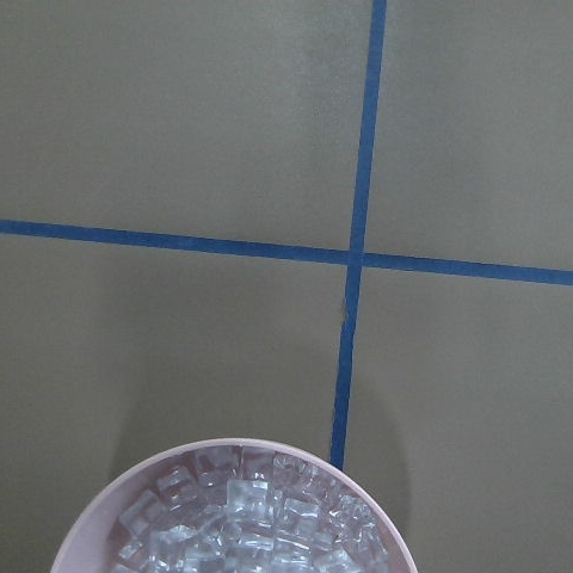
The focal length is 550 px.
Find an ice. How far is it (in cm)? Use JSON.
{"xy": [146, 510], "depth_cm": 33.5}
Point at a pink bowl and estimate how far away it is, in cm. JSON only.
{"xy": [90, 543], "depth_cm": 31.1}
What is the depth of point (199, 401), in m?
0.39
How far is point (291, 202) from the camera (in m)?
0.39
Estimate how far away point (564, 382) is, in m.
0.38
